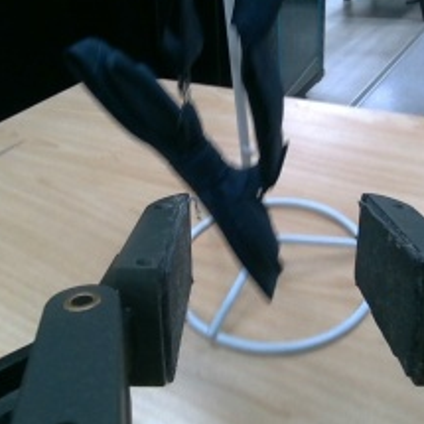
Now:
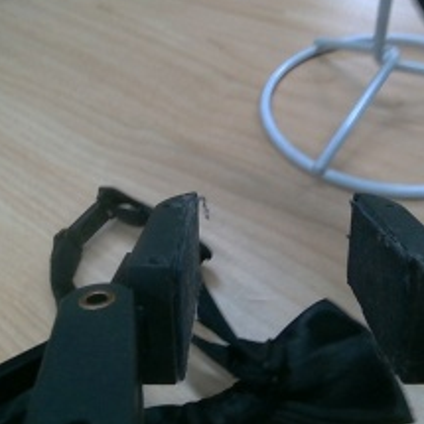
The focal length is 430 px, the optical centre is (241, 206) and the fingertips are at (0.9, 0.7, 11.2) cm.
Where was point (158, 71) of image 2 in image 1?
[86, 244]
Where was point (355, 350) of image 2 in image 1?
out of view
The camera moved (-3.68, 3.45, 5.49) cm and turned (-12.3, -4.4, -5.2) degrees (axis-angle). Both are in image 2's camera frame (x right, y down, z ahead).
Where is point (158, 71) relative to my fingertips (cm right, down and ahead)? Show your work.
In image 1: (86, 244)
Lens distortion: small
Without the rotation = (86, 244) rotated by (12.3, 4.4, 5.2) degrees = (123, 139)
Parallax in y = 139 - 71 = 68 px
Pixels from centre = 139 - 206 = -67 px
Depth = (focal length × move down - pixels from centre × move ahead) / parallax = (430 × 3.45 - (-67) × 5.49) / 68 = (1483.5 - (-367.83)) / 68 = 1851.33 / 68 = 27.2 cm
Right of the camera = (x - centre x) × depth / focal length = (158 - 241) × 27.2 / 430 = -5.3 cm
Down from the camera = (y - centre y) × depth / focal length = (71 - 206) × 27.2 / 430 = -8.5 cm
From the fingertips = (right, down, depth) - fingertips = (-5.3, -8.5, 27.2) - (0.9, 0.7, 11.2) = (-6.2, -9.2, 16.0) cm
Between the fingers? no
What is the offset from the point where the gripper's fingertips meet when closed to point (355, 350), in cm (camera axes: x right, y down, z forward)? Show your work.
In image 1: out of view, so can't triangulate
Depth by eye ≈ 13.1 cm
Right of the camera = (x - centre x) × depth / focal length = (355 - 241) × 13.1 / 430 = 3.5 cm
Down from the camera = (y - centre y) × depth / focal length = (350 - 206) × 13.1 / 430 = 4.4 cm
From the fingertips = (right, down, depth) - fingertips = (3.5, 4.4, 13.1) - (0.9, 0.7, 11.2) = (2.6, 3.7, 1.9) cm
Between the fingers? no
